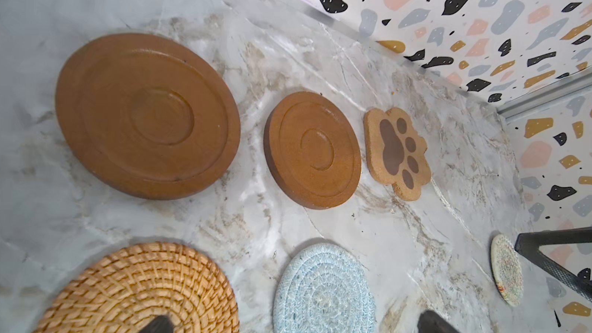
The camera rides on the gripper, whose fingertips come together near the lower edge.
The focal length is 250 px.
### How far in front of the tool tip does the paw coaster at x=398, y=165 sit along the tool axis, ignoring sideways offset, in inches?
8.9in from the fingertips.

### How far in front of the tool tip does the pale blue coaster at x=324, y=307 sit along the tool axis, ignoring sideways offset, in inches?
3.3in from the fingertips.

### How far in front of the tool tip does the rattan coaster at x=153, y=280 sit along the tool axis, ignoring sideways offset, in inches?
2.1in from the fingertips.

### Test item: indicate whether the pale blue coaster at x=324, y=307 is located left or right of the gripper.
Right, as far as I can tell.

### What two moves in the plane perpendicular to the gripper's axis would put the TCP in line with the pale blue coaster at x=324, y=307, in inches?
Move the gripper 1.1in right and 3.6in down.

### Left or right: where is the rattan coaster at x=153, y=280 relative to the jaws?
Left, as far as I can tell.

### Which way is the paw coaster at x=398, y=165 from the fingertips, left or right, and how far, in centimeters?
Roughly 13.3cm right for the paw coaster at x=398, y=165.

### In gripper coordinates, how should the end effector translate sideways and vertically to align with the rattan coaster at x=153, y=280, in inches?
It's 3.3in left and 1.1in down in the gripper's frame.

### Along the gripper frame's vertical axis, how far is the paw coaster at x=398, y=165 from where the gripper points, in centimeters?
For the arm to point straight at the paw coaster at x=398, y=165, its up/down shift in the gripper's frame is 2.8cm down.

